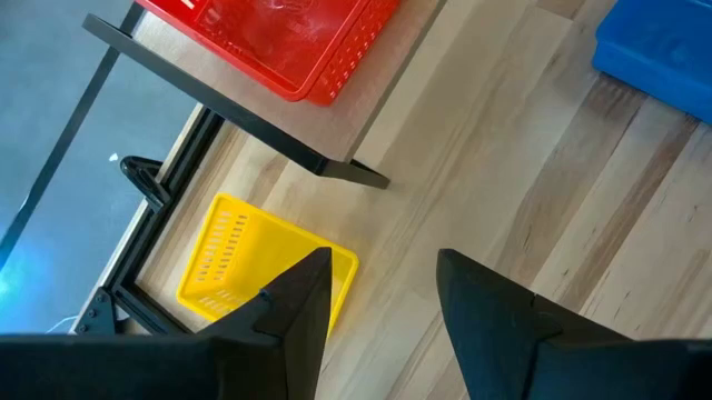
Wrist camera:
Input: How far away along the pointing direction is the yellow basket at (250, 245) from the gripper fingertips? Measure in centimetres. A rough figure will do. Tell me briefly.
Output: Looks like 26 cm.
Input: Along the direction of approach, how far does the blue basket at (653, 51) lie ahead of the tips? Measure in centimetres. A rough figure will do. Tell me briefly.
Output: Roughly 20 cm ahead of the tips.
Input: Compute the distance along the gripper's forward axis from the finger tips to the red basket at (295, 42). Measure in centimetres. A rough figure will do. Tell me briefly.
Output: 16 cm forward.
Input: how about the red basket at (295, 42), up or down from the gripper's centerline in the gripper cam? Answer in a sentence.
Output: Move up in the image.
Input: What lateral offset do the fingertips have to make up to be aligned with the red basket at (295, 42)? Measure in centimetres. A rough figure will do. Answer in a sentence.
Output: I'd say 5 cm to the left.
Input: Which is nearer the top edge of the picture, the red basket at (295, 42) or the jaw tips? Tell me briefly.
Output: The red basket at (295, 42) is nearer the top of the picture than the jaw tips.
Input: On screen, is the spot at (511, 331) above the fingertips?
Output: No.
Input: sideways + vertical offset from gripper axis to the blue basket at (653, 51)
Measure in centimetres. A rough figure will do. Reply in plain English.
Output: 21 cm to the right and 7 cm up in the end effector's frame.
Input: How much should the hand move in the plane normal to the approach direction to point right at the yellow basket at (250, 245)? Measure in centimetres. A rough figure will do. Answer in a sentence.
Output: In the end effector's frame, pointing the fingers straight at the yellow basket at (250, 245) calls for a shift of 13 cm to the left and 12 cm down.
